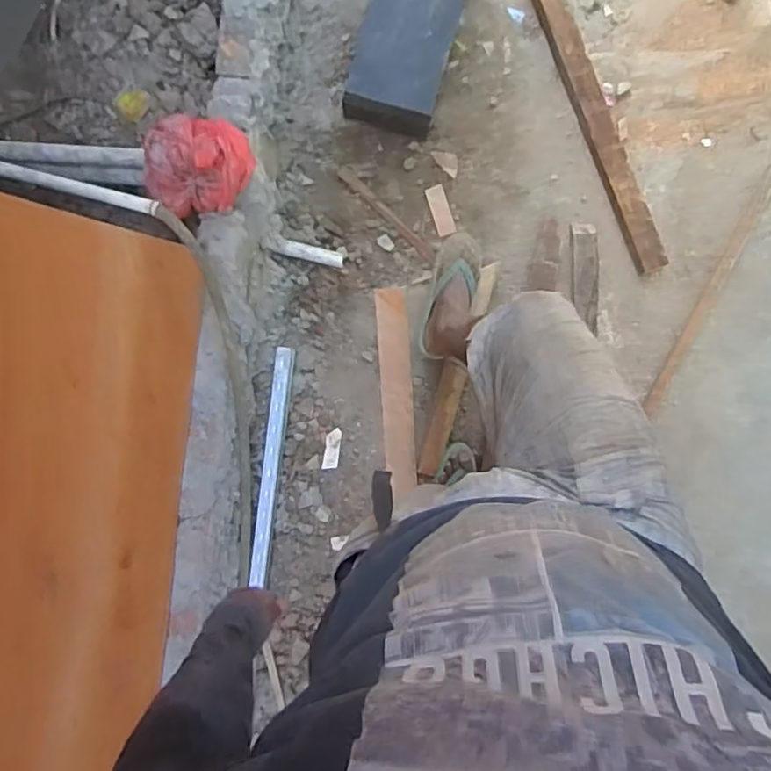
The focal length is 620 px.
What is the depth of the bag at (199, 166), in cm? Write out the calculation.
Endpoints: (144, 165), (256, 165)
Actual size ≈ 20.1 cm
Size in pixels = 256 - 144 = 112 px
Distance = focal length · actual size / size in pixels = 620 · 20.1 / 112 = 111.3 cm
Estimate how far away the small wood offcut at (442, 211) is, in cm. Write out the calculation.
Endpoints: (432, 186), (448, 236)
Actual size ≈ 12.3 cm
Size in pixels = √((448 - 432)² + (236 - 186)²) = 52 px
Distance = focal length · actual size / size in pixels = 620 · 12.3 / 52 = 146.7 cm
